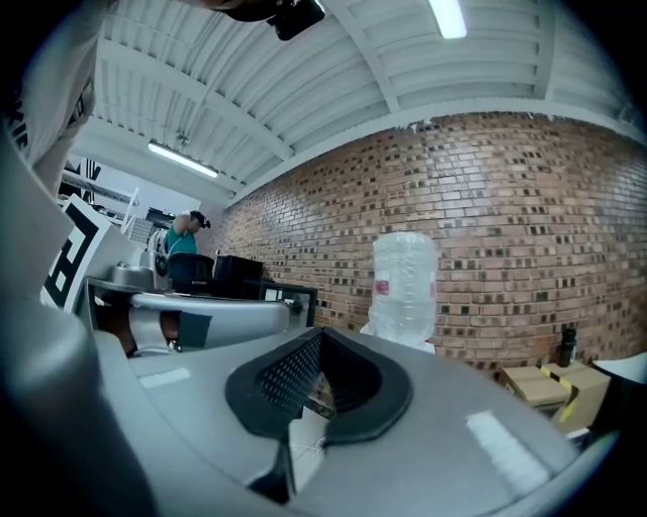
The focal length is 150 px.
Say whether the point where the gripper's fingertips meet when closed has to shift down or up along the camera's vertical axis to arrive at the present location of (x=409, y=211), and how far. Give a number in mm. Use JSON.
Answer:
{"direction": "up", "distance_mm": 319}

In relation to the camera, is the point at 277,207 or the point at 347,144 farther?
the point at 277,207

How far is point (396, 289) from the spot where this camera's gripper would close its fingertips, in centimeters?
46.9

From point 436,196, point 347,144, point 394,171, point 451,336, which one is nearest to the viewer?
point 451,336

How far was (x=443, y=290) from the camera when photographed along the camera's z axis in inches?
26.60

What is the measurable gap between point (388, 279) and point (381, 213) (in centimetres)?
59.6

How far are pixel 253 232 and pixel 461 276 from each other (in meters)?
2.133

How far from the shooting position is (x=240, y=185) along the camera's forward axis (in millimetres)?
2715

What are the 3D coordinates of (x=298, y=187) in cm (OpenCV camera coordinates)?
(-27.3, -72.1, 155.7)

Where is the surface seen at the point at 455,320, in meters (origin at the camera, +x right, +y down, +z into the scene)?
(0.670, 0.340, 0.602)

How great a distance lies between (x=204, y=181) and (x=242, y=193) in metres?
0.941

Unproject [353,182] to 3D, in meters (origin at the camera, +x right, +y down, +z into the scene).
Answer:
(0.236, -0.583, 1.160)

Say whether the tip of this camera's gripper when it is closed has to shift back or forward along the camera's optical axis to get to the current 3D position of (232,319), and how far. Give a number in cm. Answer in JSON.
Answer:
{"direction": "back", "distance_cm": 2.9}

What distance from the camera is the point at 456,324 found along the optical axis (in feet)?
1.947

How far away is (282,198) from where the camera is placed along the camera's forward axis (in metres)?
1.689

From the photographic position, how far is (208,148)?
5.826ft

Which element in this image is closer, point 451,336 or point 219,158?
point 451,336

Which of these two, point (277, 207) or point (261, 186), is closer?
point (277, 207)

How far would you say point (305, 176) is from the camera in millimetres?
1535

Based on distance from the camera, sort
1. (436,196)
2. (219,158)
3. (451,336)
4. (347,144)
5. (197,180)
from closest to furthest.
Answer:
(451,336) → (436,196) → (347,144) → (219,158) → (197,180)

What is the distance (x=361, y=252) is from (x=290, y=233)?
759 millimetres

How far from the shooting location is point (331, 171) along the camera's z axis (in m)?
1.331

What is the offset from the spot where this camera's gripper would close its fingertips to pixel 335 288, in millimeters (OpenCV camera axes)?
(84, 187, 948)

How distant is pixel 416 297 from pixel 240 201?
117.69 inches

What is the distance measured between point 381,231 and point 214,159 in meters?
2.871

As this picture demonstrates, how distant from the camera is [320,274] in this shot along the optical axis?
1150mm

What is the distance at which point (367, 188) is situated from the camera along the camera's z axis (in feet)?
3.516
